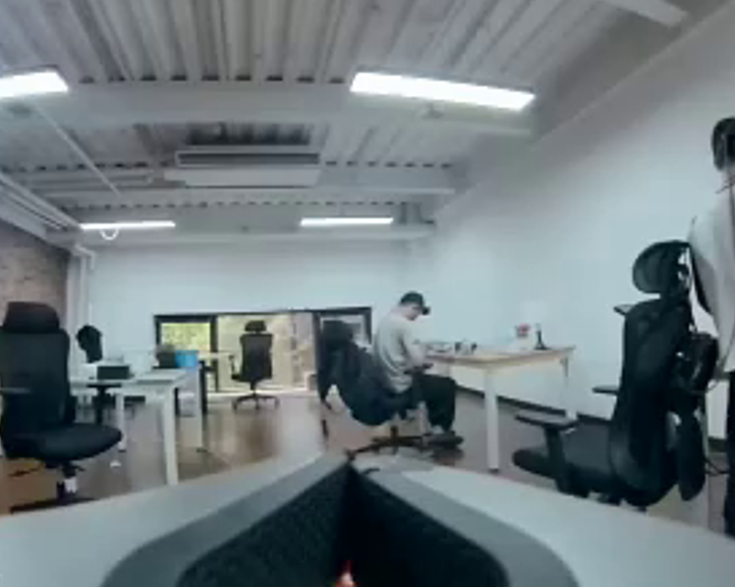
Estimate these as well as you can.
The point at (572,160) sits 3.3 m from the camera.
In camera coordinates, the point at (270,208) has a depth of 5.5 m.
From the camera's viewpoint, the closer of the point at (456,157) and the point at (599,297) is the point at (599,297).
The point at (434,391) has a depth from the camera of 3.2 m.
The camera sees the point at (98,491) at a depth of 2.2 m.
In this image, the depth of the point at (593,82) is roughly 2.8 m.
